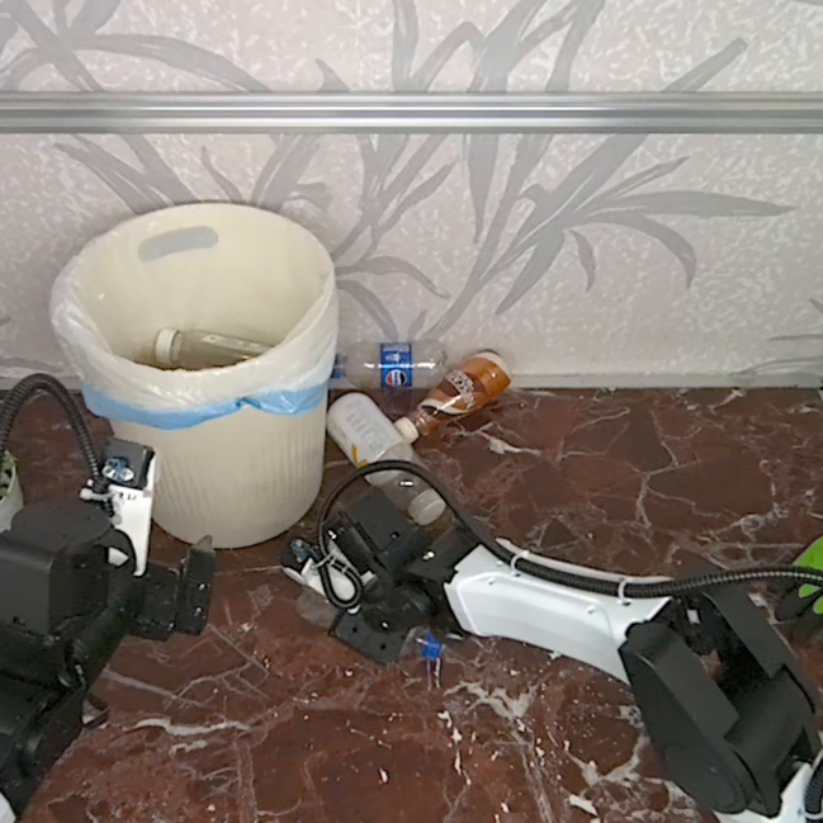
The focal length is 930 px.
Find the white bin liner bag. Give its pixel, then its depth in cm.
(165, 316), 107.5 cm
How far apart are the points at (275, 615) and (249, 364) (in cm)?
30.8
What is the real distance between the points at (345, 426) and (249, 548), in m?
0.186
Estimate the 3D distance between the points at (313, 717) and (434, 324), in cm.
54.3
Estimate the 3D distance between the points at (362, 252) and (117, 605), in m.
0.642
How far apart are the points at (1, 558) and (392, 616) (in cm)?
38.4
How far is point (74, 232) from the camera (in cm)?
110.5
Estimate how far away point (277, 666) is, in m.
0.982
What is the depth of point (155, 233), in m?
1.004
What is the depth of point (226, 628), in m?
1.009
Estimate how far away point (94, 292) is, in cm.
95.8
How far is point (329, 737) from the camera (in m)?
0.931
